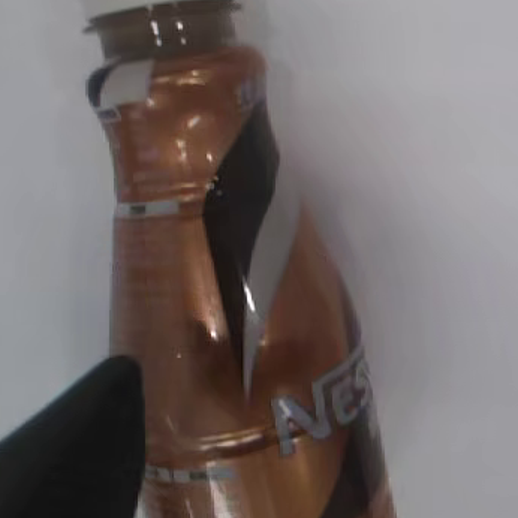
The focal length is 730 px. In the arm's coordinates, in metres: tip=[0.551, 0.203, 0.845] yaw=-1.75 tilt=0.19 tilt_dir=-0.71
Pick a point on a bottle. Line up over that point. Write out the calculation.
Bottle: at (268, 500)
Where the gripper would land: (333, 331)
Gap right in the picture ≈ -0.014 m
Gap up in the picture ≈ -0.032 m
Picture right, in the arm's axes = (cos(yaw), sin(yaw)) = (cos(-1.75), sin(-1.75)) = (-0.178, -0.984)
Picture up, in the arm's axes = (-sin(yaw), cos(yaw)) = (0.984, -0.178)
Move = gap right × picture right + gap up × picture up = -0.014 × (-0.178, -0.984) + (-0.032) × (0.984, -0.178) = (-0.029, 0.019) m
Target = tip + move = (0.551, 0.203) + (-0.029, 0.019) = (0.522, 0.222) m
Length of the move = √((-0.029)² + 0.019²) = 0.035 m
Already lined up (within 0.02 m)? 0.035 ≥ 0.02, so no
